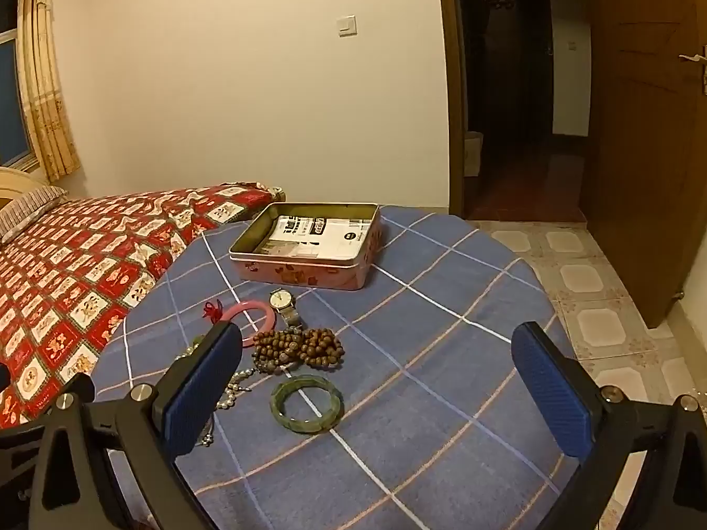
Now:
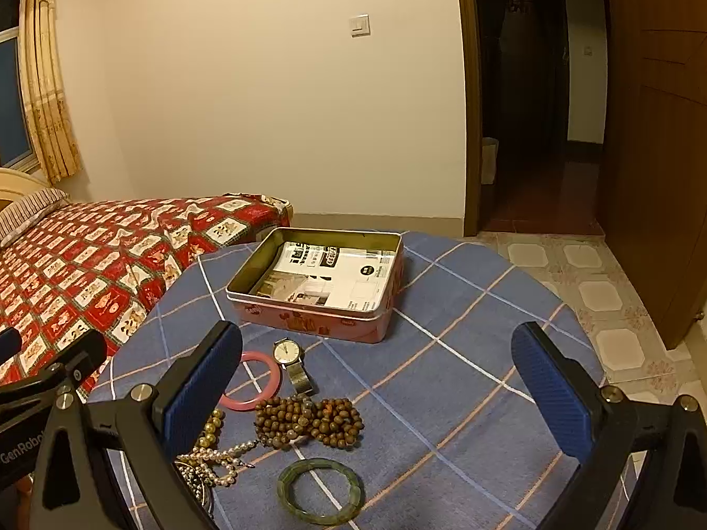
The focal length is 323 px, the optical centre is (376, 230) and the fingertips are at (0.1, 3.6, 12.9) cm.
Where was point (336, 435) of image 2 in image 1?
[320, 358]
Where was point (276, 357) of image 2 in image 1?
[271, 303]
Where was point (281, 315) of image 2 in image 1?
[276, 269]
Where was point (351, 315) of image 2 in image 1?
[334, 264]
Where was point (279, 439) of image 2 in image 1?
[272, 362]
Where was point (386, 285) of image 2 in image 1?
[364, 242]
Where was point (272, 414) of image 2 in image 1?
[267, 343]
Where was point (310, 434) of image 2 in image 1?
[299, 358]
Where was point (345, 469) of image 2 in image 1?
[327, 384]
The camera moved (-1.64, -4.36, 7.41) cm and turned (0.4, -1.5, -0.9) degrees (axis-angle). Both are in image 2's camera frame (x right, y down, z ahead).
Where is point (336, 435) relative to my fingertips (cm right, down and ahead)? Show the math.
Match in image 1: (320, 358)
Lens distortion: too large to triangulate
Depth ≈ 23.4 cm
Right of the camera ≈ -3.5 cm
Down from the camera ≈ 17.6 cm
From the fingertips = (right, down, depth) - fingertips = (-3.5, 17.6, 23.4) - (0.1, 3.6, 12.9) = (-3.6, 14.0, 10.5) cm
Between the fingers? no
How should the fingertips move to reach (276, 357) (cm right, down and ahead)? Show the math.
Match in image 1: (271, 303)
Lens distortion: too large to triangulate
Depth ≈ 31.7 cm
Right of the camera ≈ -10.9 cm
Down from the camera ≈ 13.7 cm
From the fingertips = (right, down, depth) - fingertips = (-10.9, 13.7, 31.7) - (0.1, 3.6, 12.9) = (-11.0, 10.1, 18.8) cm
Between the fingers? no
